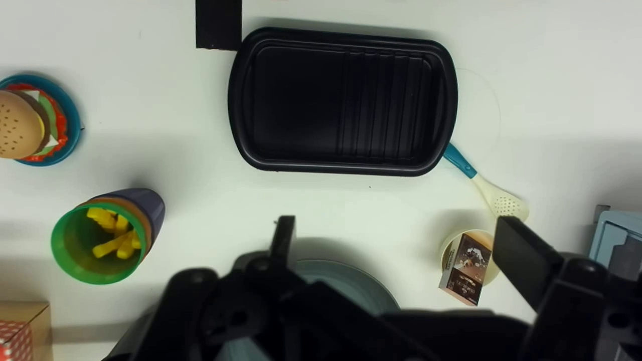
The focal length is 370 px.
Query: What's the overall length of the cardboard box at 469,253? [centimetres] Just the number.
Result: 8.8
